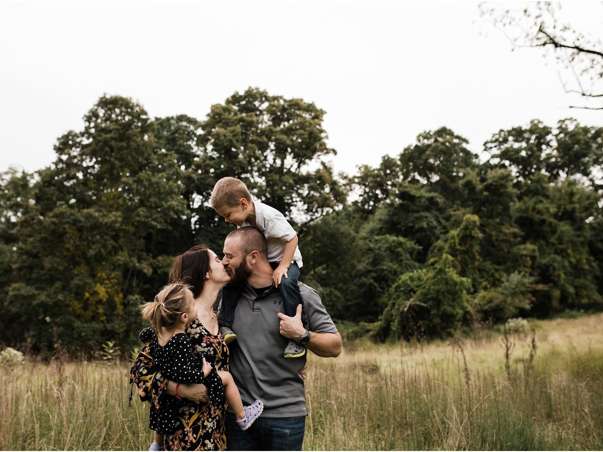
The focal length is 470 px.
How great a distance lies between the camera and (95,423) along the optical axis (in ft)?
14.4

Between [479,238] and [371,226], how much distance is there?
19.2 ft

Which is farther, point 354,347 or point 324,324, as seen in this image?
point 354,347

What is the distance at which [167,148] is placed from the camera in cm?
2363

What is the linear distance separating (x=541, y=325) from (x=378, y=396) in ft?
62.5

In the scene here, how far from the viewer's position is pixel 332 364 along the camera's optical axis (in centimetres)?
719

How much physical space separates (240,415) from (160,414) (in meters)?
0.37

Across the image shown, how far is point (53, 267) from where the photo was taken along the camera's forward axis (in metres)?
17.8

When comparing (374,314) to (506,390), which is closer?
(506,390)

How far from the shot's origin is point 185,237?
22.2 meters

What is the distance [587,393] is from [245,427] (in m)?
5.72

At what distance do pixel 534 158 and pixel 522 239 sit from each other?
8.75 meters

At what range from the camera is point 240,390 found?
92.6 inches

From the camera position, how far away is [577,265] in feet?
95.1

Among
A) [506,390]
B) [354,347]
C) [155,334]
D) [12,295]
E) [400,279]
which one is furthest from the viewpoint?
[400,279]

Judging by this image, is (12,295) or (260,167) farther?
(260,167)

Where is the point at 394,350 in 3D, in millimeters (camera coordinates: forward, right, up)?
(13795, 2739, -3673)

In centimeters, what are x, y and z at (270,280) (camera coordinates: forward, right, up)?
(255, -17, -30)

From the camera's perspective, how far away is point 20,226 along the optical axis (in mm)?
18053

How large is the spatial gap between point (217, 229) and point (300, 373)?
19.4 meters

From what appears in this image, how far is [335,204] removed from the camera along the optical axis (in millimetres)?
23128

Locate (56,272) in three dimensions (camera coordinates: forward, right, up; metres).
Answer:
(17.96, -9.51, -1.81)

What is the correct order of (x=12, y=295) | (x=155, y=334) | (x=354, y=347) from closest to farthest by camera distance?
(x=155, y=334), (x=354, y=347), (x=12, y=295)
